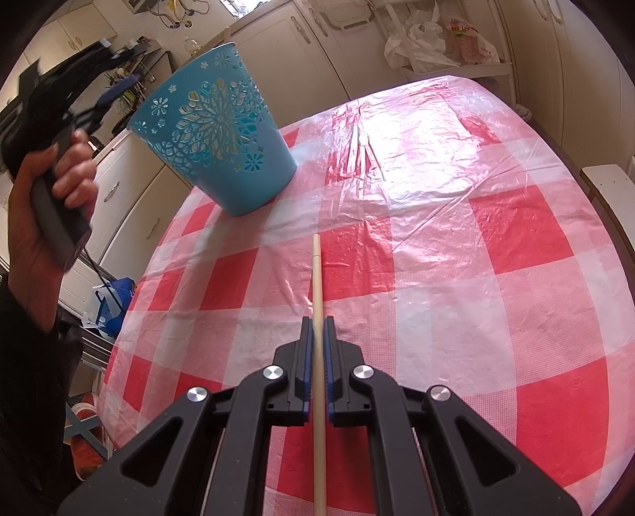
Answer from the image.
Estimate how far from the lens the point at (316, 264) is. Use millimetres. From where the picture was taken, the point at (316, 264) is about 157 millimetres away.
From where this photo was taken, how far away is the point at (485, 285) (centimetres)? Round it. The camera sees the point at (485, 285) at a depth of 10 centimetres.
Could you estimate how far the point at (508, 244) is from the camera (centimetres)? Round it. Measured from the camera, the point at (508, 244) is 10 centimetres away.
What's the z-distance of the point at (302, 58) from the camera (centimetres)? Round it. In this image, the depth of the point at (302, 58) is roughly 70 centimetres.
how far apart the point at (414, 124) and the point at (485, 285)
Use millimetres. Measured point to point, the point at (414, 124) and the point at (485, 285) are 185 millimetres apart.
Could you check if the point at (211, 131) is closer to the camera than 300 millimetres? yes
